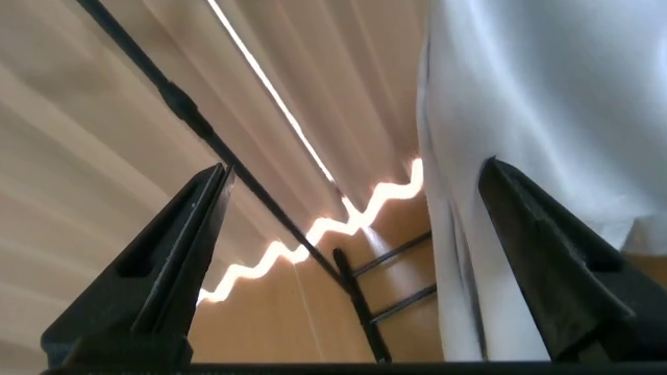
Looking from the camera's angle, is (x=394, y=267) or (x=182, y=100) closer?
(x=182, y=100)

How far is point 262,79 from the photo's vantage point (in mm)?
768

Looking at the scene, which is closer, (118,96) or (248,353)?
(118,96)

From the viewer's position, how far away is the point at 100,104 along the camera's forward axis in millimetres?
711

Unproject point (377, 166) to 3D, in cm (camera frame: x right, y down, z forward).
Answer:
(15.4, -6.8, 106.8)

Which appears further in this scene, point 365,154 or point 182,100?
point 365,154

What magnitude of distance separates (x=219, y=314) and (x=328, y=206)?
0.543m

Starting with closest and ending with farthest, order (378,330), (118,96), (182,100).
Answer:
(182,100)
(118,96)
(378,330)

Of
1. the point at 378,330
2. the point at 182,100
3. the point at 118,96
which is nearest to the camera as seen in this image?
the point at 182,100

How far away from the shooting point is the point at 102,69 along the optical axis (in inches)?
26.33

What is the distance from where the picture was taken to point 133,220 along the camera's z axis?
3.021 feet

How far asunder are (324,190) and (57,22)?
0.730 meters

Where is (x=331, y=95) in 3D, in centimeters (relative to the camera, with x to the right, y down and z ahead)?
(0.7, -23.4, 85.2)

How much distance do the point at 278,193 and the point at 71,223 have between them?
1.774ft

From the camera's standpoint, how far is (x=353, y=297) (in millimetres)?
1019

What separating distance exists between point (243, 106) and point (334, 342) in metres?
0.727

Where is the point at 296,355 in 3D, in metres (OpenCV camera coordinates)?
(-0.099, 0.510, 1.015)

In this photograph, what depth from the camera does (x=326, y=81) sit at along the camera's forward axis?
0.826 m

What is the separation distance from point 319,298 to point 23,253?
0.825 metres

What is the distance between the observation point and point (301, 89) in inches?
31.97

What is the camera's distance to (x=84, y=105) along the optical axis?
27.66 inches

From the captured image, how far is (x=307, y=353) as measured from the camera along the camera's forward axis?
1.017m

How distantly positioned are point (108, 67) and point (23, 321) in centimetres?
89.8
